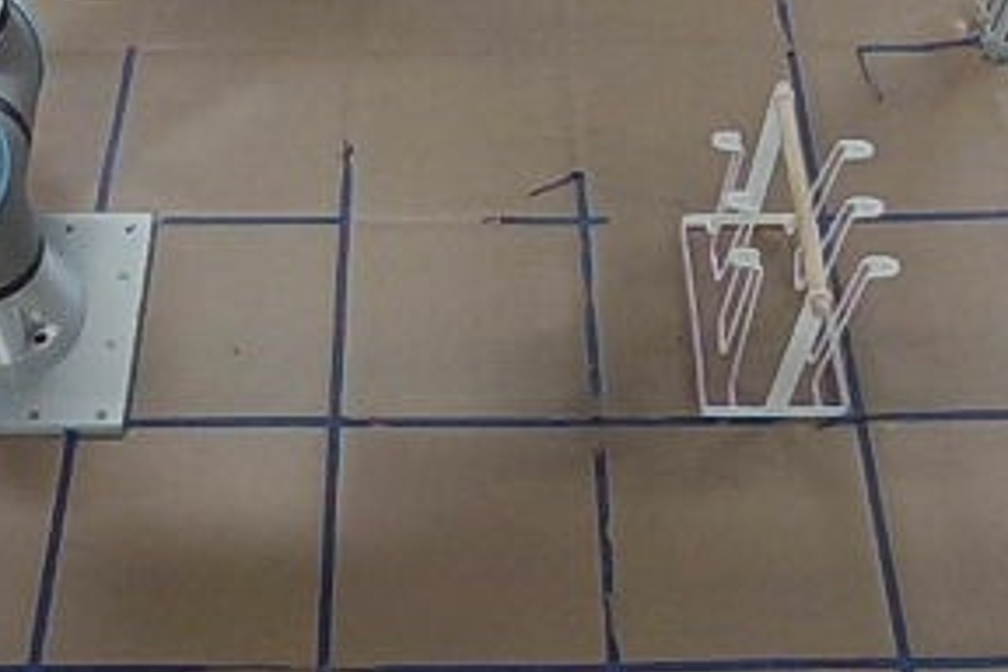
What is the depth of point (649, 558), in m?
1.11
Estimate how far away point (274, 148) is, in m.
1.35
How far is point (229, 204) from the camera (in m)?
1.31
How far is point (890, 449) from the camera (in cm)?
115.9
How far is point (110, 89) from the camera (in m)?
1.39
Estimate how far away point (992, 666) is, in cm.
105.8
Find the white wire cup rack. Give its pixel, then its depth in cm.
(768, 299), 124.7 cm
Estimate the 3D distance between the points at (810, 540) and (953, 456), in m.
0.16
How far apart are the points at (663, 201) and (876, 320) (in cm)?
24.4
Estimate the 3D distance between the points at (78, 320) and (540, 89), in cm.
55.4
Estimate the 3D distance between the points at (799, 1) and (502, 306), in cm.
54.4
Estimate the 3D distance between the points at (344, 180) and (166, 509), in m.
0.41
